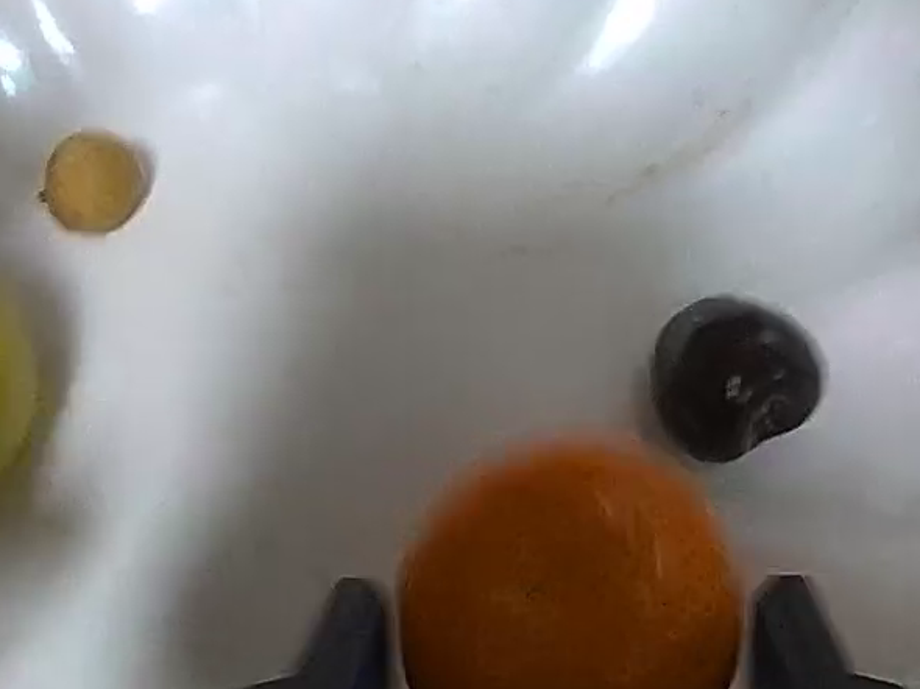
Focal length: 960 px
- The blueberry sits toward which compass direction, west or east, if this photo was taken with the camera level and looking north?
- east
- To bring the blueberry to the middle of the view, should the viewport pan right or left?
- right
